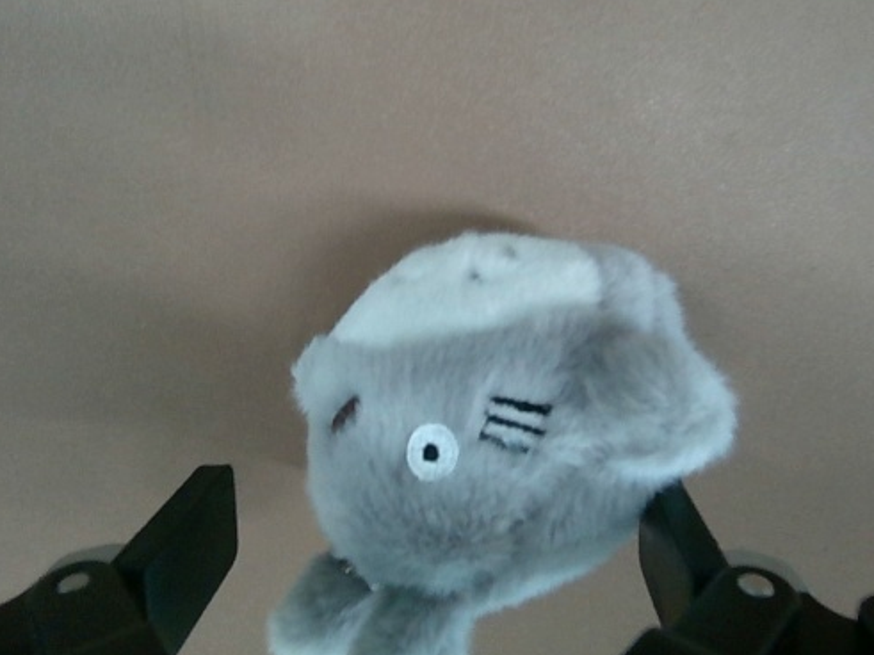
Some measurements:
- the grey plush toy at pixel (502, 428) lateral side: right
